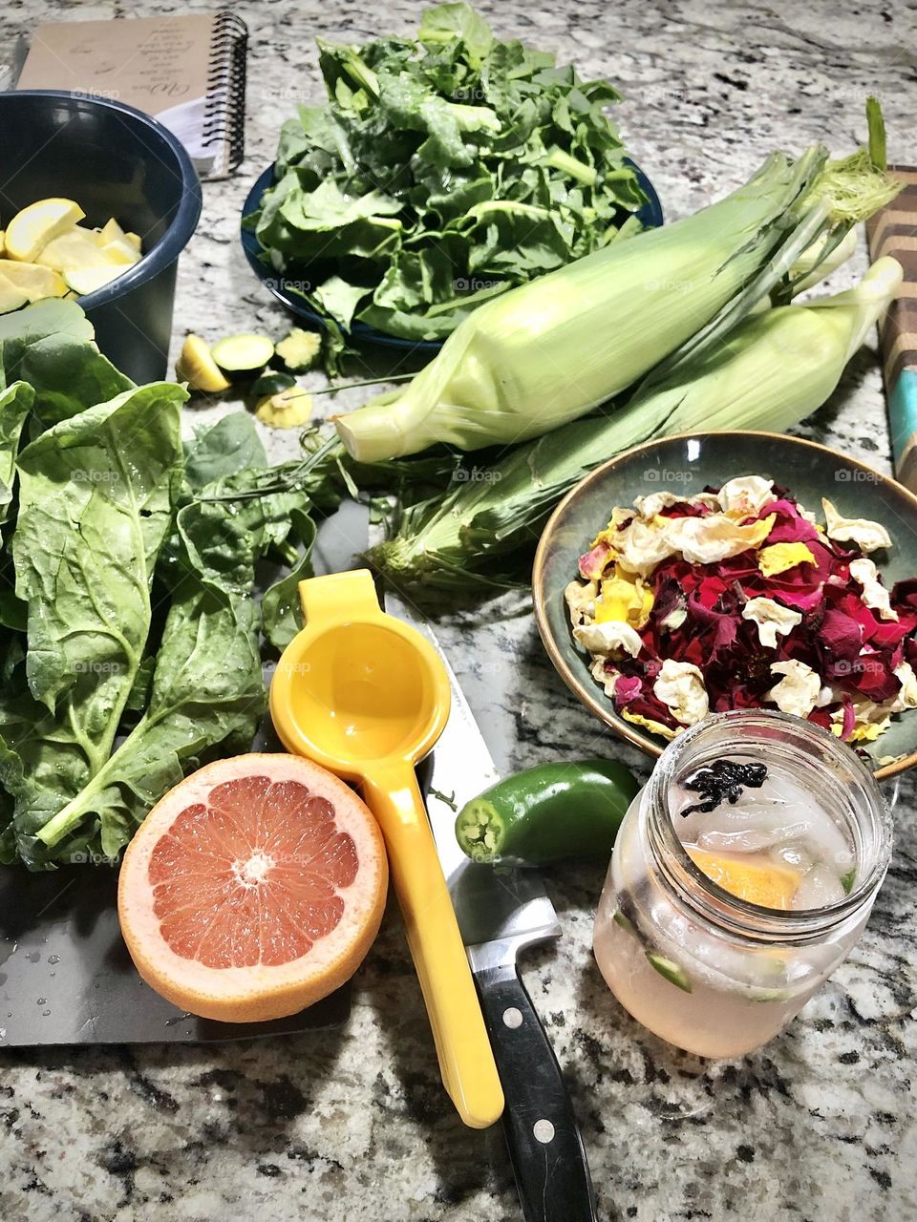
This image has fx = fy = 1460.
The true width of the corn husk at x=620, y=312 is 6.3 centimeters.
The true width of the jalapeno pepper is 3.6 centimeters.
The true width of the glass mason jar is 8.7 centimeters.
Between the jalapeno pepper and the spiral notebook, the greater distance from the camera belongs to the spiral notebook.
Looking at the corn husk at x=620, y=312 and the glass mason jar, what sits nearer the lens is the glass mason jar.
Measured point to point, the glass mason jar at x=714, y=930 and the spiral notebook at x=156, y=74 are 63.2 centimeters apart.
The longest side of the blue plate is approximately 20.4 centimeters.
